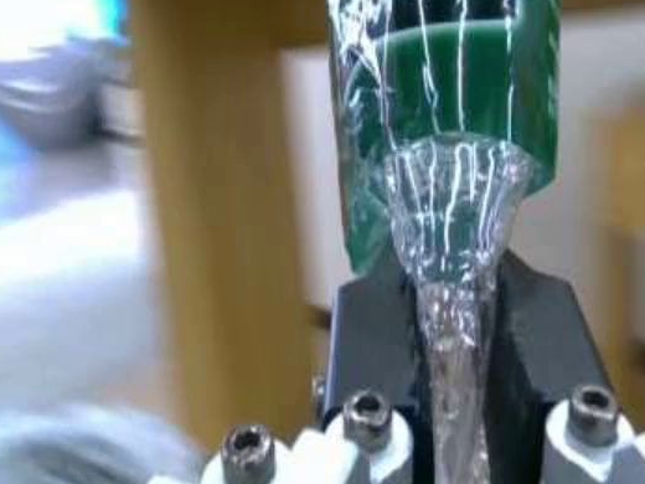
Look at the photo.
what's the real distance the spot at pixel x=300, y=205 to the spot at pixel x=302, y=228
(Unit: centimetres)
3.4 centimetres.
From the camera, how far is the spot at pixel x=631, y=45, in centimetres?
110.6 centimetres.
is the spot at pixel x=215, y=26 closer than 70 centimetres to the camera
No.
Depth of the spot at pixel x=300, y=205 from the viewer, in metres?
1.152 metres.
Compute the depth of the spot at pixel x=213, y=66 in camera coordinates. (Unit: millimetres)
966 millimetres.
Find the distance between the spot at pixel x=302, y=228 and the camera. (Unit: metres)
1.159 metres.
